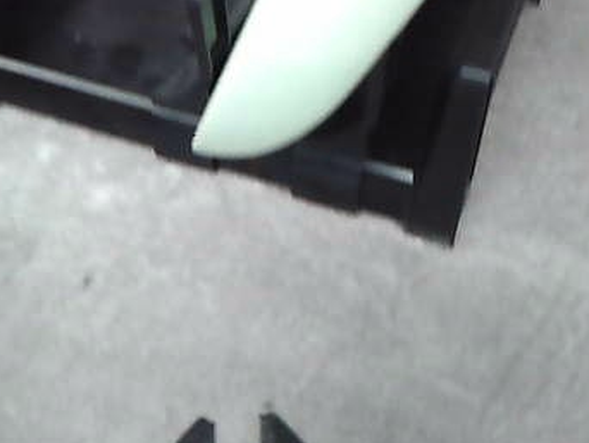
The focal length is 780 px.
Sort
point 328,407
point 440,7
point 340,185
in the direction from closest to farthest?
point 328,407 < point 340,185 < point 440,7

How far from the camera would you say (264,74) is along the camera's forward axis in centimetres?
15.3

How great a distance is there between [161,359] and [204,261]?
36mm

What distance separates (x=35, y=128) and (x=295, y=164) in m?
0.10

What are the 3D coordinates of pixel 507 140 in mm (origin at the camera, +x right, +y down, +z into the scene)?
(71, -27, 268)

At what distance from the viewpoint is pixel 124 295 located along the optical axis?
0.25 meters

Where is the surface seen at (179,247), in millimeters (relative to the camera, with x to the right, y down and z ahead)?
(-38, 9, 255)

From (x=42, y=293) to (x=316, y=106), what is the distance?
125 mm

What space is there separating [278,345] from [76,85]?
0.11 metres

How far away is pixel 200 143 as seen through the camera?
0.19 meters

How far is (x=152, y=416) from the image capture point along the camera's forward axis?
22.7 centimetres

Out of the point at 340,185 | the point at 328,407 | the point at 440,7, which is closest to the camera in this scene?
the point at 328,407

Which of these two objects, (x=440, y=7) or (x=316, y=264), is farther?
(x=440, y=7)

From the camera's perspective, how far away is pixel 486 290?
242mm

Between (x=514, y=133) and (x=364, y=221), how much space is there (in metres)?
0.06

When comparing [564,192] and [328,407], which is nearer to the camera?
[328,407]

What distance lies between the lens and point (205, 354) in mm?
236

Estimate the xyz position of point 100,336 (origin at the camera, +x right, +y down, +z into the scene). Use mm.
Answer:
(-61, 36, 241)

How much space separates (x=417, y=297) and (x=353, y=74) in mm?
94

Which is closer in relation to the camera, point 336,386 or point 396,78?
point 336,386

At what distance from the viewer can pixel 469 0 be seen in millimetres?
269

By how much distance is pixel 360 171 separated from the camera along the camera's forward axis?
0.24m

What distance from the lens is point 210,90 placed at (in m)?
0.24
